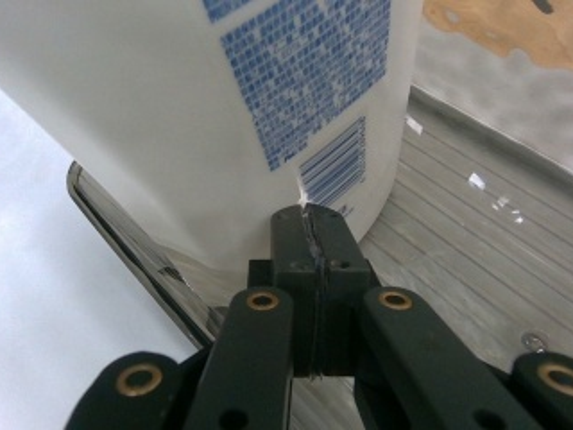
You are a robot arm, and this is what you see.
what depth is the point at (548,171) at
Measure in m. Just the number.
0.172
distance from camera to the point at (113,287), in m? Just the number.
0.176
what depth is the point at (29,411) at
Measure in m. Just the number.
0.156
How far away from the viewer does the point at (545,187) sit, in m? Just the number.
0.170
I'd like the distance from the camera to the point at (333,282). Measure in m. Just the number.
0.080
Give the depth of the point at (525,332) relative to the camera. Measure in m. Just the number.
0.146
Depth of the point at (34,402) from the viewer, in m? Just the number.
0.157
